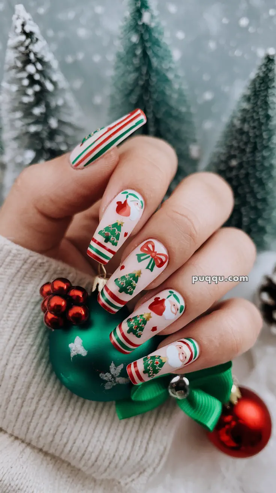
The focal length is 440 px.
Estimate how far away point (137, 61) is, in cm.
19.0
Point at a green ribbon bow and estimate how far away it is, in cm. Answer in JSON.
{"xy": [192, 404], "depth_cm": 17.4}
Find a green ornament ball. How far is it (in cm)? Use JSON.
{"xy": [94, 356], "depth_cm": 15.8}
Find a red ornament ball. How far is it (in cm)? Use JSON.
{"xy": [243, 426], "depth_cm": 18.4}
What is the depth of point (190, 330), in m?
0.164
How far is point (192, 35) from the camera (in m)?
0.200
